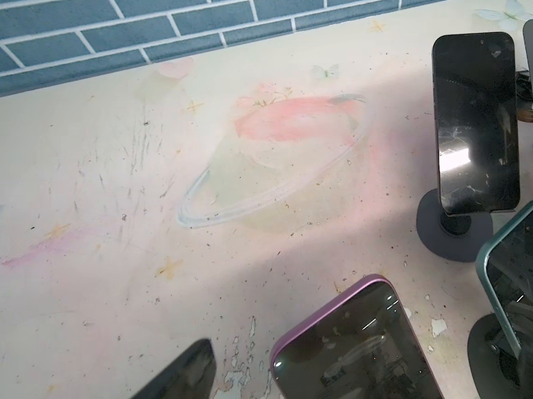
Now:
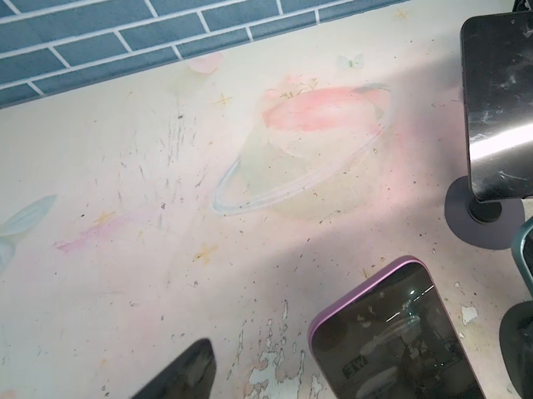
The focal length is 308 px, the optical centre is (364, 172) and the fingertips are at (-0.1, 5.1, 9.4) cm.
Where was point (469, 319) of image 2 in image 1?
[438, 332]
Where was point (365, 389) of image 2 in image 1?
out of view
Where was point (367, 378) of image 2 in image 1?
out of view
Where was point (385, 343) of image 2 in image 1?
[351, 363]
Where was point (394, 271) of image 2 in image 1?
[360, 290]
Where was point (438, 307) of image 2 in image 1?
[404, 324]
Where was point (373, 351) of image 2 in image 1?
[339, 372]
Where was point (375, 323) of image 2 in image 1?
[342, 342]
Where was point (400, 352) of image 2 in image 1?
[369, 369]
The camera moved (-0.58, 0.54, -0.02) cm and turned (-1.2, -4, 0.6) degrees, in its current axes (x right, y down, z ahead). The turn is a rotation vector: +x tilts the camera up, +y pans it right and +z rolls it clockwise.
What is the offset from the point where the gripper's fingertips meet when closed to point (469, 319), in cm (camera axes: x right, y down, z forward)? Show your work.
Match in image 1: (438, 332)
Lens distortion: small
Corrected for the turn = (438, 332) rotated by (1.2, 4, -0.6) degrees = (462, 326)
Shift in x = 462 - 469 = -7 px, too small to triangulate
Depth: about 27.8 cm
Right of the camera: about 9.5 cm
Down from the camera: about 12.4 cm
From the fingertips = (right, down, depth) - fingertips = (9.5, 12.4, 27.8) - (-0.1, 5.1, 9.4) = (9.6, 7.3, 18.4) cm
Is that point where the fingertips would close? no
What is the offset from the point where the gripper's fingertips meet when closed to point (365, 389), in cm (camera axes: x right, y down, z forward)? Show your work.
Match in image 1: out of view, so can't triangulate
Depth: about 15.7 cm
Right of the camera: about 0.1 cm
Down from the camera: about 10.3 cm
From the fingertips = (right, down, depth) - fingertips = (0.1, 10.3, 15.7) - (-0.1, 5.1, 9.4) = (0.2, 5.2, 6.3) cm
Is that point where the fingertips would close? no
